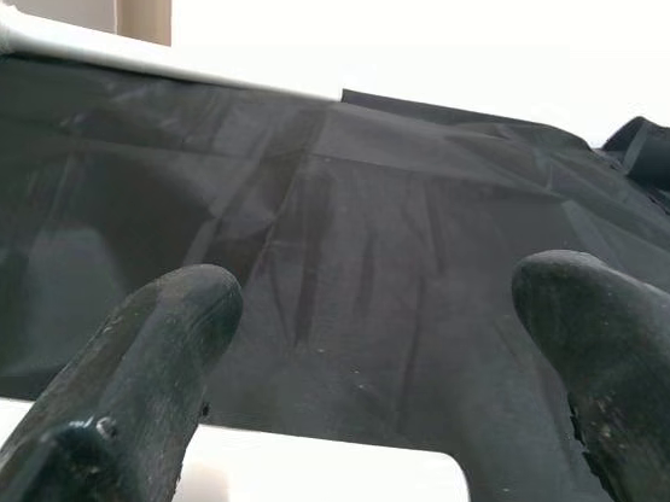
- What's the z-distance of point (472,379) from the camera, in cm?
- 25.8 cm
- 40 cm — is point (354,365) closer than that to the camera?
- yes
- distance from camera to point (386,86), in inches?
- 22.5 in
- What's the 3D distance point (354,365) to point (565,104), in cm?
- 47.8 cm
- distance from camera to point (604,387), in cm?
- 7.3 cm
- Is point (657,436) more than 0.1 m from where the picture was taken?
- no
